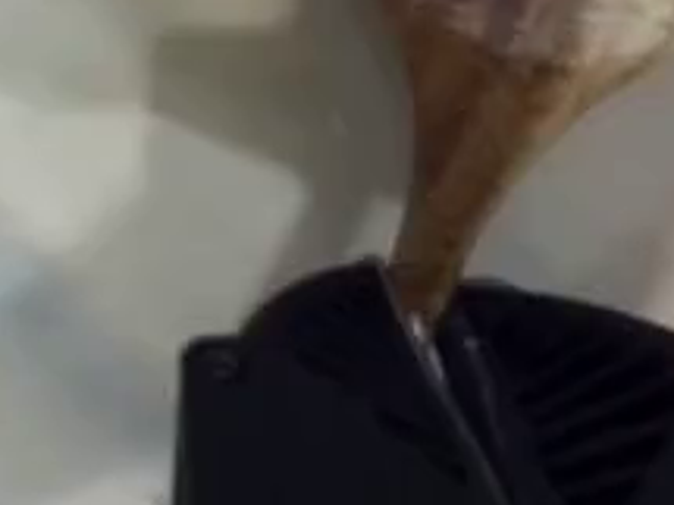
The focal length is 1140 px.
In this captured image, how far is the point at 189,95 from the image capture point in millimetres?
206

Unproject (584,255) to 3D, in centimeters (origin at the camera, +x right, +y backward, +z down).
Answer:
(4.9, -24.3, 0.0)

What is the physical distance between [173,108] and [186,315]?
50 millimetres

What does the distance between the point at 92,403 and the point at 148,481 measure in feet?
0.094

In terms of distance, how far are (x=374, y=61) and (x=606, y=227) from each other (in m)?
0.063

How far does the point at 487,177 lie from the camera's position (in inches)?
6.92

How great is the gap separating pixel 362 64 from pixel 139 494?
0.121 metres

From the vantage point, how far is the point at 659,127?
0.226 m

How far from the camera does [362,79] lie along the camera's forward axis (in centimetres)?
21.1

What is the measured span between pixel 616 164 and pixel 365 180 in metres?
0.048

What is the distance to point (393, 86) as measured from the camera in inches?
8.37

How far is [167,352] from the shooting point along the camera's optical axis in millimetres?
244

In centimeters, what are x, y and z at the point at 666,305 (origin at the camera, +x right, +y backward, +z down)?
(6.8, -25.4, 1.1)

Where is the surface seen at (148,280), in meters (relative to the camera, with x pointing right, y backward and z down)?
(-0.039, -0.232, 0.006)

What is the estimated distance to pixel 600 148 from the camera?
22.8cm

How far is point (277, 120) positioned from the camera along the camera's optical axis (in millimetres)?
213

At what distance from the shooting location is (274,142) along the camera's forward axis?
21.6cm
